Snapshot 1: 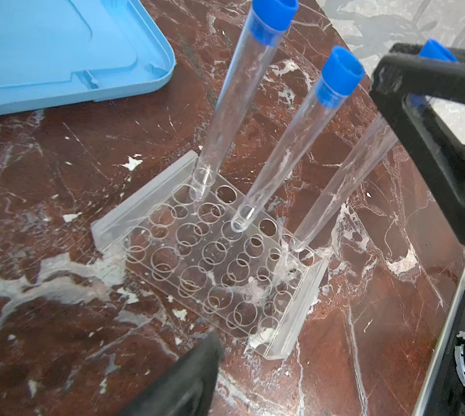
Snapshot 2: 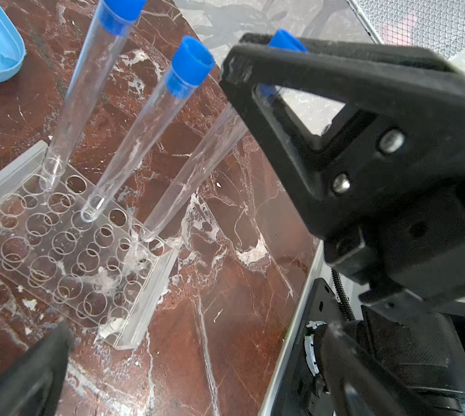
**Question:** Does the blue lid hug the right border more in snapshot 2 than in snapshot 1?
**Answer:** No

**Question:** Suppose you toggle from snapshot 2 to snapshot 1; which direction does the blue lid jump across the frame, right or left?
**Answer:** Right

